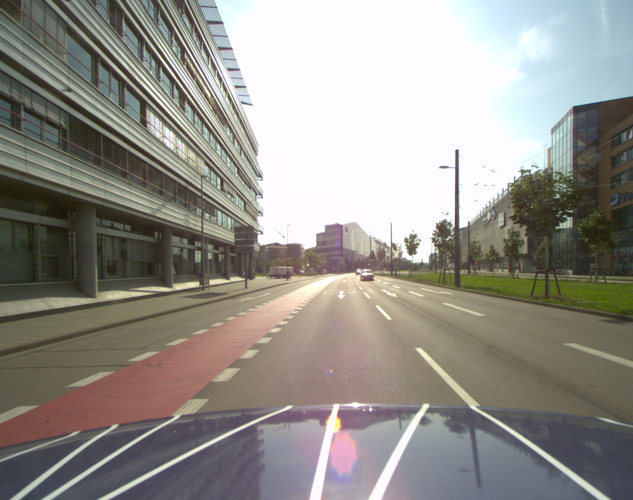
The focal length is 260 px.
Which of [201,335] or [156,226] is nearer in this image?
[201,335]

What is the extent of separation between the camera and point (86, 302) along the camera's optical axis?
37.6 ft

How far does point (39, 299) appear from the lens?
9940mm

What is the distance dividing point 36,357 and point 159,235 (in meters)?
13.4

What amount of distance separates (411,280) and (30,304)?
26.6 meters

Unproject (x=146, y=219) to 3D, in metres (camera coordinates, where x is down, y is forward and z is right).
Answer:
(-1.52, 15.01, -8.91)

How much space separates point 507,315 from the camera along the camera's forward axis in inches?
305

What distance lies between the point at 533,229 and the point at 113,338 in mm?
15293

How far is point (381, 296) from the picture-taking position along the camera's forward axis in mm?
14696

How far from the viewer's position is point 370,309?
10391mm

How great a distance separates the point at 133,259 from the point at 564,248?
6432 cm

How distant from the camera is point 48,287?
10671 mm

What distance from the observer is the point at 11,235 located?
1013cm

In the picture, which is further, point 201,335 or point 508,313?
point 508,313

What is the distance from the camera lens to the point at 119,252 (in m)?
14.9

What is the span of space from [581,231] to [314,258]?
5226cm

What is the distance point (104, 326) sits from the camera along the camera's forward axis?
8734mm

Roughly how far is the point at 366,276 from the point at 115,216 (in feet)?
83.3

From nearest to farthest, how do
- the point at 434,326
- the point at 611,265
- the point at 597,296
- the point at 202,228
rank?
the point at 434,326
the point at 597,296
the point at 202,228
the point at 611,265

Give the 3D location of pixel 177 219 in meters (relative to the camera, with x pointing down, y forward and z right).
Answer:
(-1.90, 18.00, -8.80)

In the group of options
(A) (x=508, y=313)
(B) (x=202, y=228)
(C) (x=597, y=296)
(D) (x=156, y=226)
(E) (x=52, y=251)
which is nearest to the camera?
(A) (x=508, y=313)

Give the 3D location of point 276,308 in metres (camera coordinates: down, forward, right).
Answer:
(2.68, 11.98, -1.73)

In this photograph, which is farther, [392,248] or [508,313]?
[392,248]
